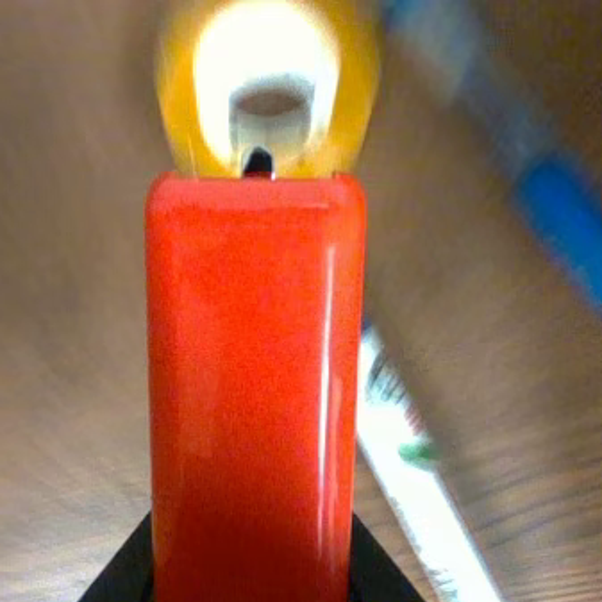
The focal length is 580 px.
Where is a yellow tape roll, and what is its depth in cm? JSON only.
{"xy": [351, 90], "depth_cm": 15.0}
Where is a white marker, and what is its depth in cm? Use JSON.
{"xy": [427, 483], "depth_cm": 15.7}
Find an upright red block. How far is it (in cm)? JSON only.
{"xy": [254, 359], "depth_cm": 5.7}
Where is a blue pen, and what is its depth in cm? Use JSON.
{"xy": [579, 234], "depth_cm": 15.2}
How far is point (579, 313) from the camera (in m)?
0.16
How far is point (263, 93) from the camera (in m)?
0.17
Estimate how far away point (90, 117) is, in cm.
17.4
